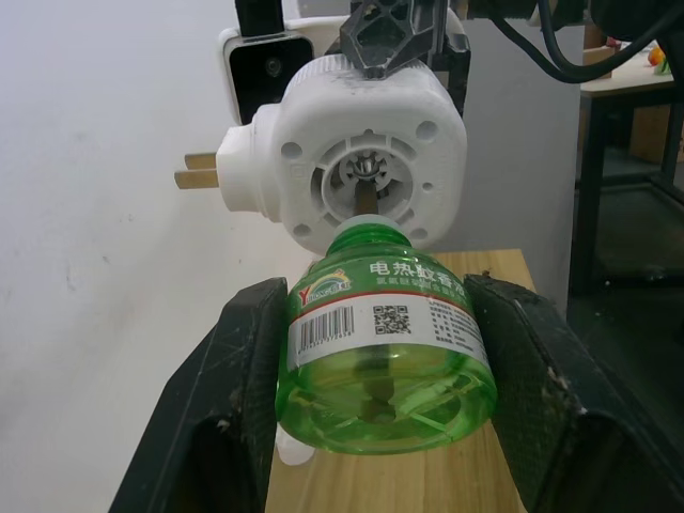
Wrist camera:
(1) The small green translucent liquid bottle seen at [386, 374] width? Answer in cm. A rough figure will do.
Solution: 4cm
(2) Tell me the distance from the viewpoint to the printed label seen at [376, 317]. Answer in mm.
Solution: 71mm
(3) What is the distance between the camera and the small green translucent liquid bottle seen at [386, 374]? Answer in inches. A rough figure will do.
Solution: 3in
